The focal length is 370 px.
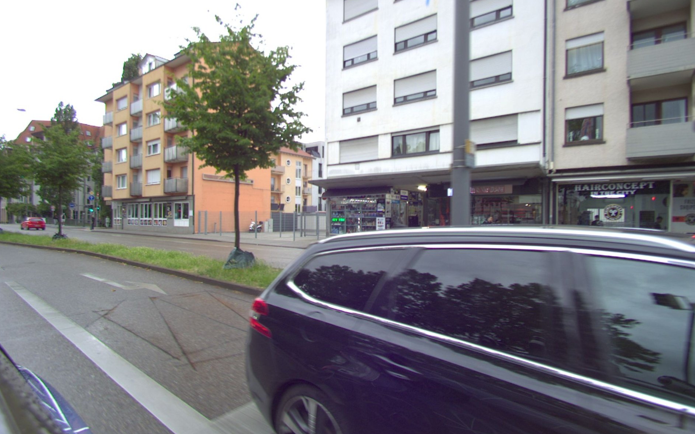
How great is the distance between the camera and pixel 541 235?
1.46 meters

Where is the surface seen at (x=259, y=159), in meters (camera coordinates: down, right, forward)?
(-1.50, -2.37, 9.86)

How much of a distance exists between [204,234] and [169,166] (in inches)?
337

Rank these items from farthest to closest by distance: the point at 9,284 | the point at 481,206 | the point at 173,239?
1. the point at 173,239
2. the point at 481,206
3. the point at 9,284

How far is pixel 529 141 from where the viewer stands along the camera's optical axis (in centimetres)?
1663

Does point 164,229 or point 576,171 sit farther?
point 164,229

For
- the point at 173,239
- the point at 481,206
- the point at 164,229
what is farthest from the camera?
the point at 164,229

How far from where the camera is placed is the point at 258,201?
40.1 metres

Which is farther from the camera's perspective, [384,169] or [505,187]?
[384,169]

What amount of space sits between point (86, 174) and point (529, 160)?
22.4 metres

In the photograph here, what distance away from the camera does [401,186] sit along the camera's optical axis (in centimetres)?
2229

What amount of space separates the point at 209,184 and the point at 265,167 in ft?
90.4

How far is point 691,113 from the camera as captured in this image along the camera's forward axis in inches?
550

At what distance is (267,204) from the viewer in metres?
41.2

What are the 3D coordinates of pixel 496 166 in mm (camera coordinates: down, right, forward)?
(-2138, 6422, 15931)

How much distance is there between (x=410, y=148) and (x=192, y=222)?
2271cm

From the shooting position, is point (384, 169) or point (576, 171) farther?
point (384, 169)

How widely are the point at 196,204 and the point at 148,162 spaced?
8.17 m

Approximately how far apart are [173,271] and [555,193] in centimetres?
1533

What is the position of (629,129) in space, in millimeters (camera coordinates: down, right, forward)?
(-3114, 10354, 13603)

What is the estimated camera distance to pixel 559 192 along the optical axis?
53.2 feet

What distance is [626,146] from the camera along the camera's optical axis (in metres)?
13.8

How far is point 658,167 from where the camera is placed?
13671 millimetres
